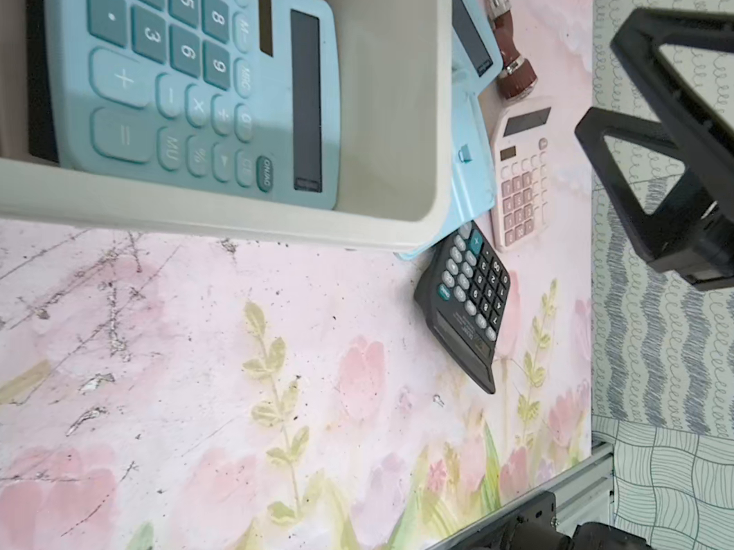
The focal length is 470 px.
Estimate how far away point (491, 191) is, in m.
0.439
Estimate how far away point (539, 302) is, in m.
0.601
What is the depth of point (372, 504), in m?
0.407
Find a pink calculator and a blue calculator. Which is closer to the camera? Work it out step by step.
Pink calculator: pixel (523, 124), depth ≈ 50.6 cm
Blue calculator: pixel (195, 72), depth ≈ 22.0 cm
Compare the depths: 22.0 < 50.6
Closer: blue calculator
